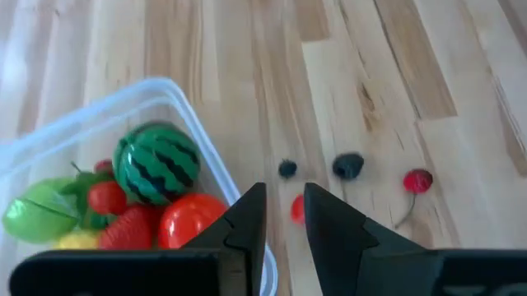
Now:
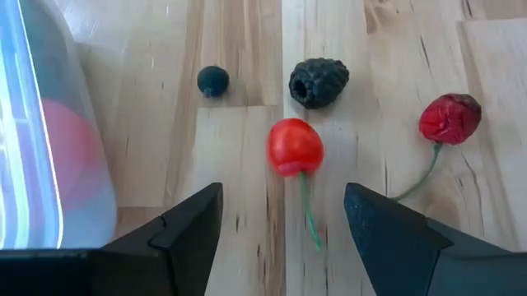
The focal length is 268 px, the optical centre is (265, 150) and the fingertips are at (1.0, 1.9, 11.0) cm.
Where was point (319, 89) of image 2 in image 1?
[352, 171]
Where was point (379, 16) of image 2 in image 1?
[371, 119]
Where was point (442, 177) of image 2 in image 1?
[419, 211]
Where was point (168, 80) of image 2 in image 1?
[256, 169]
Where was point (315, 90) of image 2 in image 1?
[350, 172]
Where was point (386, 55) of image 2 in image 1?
[379, 144]
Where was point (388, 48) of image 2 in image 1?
[379, 140]
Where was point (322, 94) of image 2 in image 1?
[353, 173]
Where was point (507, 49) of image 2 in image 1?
[441, 137]
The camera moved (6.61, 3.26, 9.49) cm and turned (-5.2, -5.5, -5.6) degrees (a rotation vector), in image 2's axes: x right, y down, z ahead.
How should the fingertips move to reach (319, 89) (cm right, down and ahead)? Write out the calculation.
Match in image 1: (352, 171)
Lens distortion: small
With the camera's turn undone = (352, 171) rotated by (5.2, 5.5, 5.6) degrees = (380, 157)
Parallax in y = 157 - 89 = 68 px
Pixels from centre = 157 - 150 = 7 px
Depth = (focal length × move down - pixels from centre × move ahead) / parallax = (268 × 3.26 - 7 × 9.49) / 68 = (873.68 - 66.43) / 68 = 807.25 / 68 = 11.9 cm
Right of the camera = (x - centre x) × depth / focal length = (319 - 265) × 11.9 / 268 = 2.4 cm
Down from the camera = (y - centre y) × depth / focal length = (89 - 150) × 11.9 / 268 = -2.7 cm
From the fingertips = (right, down, depth) - fingertips = (2.4, -2.7, 11.9) - (1.0, 1.9, 11.0) = (1.4, -4.6, 0.9) cm
Between the fingers? no
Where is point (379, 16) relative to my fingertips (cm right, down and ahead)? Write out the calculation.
Match in image 1: (371, 119)
Lens distortion: small
With the camera's turn undone = (371, 119) rotated by (5.2, 5.5, 5.6) degrees = (408, 105)
Parallax in y = 105 - 16 = 89 px
Pixels from centre = 105 - 150 = -45 px
Depth = (focal length × move down - pixels from centre × move ahead) / parallax = (268 × 3.26 - (-45) × 9.49) / 89 = (873.68 - (-427.05)) / 89 = 1300.73 / 89 = 14.6 cm
Right of the camera = (x - centre x) × depth / focal length = (379 - 265) × 14.6 / 268 = 6.2 cm
Down from the camera = (y - centre y) × depth / focal length = (16 - 150) × 14.6 / 268 = -7.3 cm
From the fingertips = (right, down, depth) - fingertips = (6.2, -7.3, 14.6) - (1.0, 1.9, 11.0) = (5.2, -9.2, 3.6) cm
Between the fingers? no
